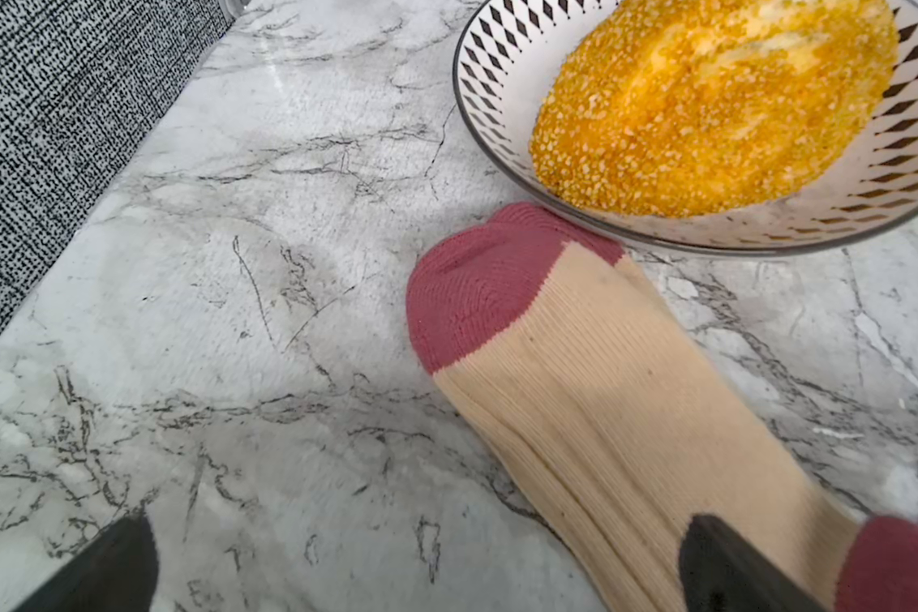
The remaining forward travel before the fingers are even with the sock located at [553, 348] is 2.9 in.
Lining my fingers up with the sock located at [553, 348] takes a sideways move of 1.8 in to the right.
